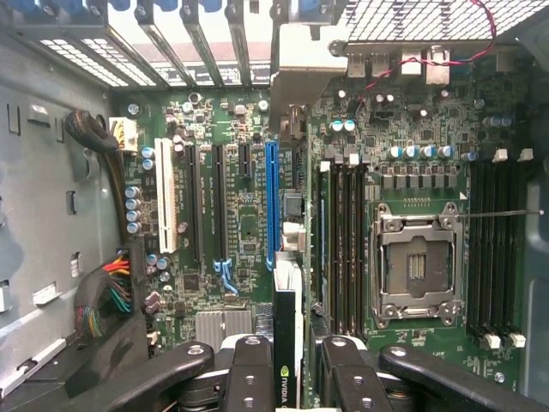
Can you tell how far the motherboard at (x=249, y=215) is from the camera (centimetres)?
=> 26.8
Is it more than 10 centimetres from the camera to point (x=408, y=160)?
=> Yes
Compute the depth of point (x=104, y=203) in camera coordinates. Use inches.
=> 9.7
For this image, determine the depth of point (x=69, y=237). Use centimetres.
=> 20.3
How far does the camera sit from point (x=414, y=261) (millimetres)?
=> 272
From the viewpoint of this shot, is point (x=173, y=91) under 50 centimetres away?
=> Yes
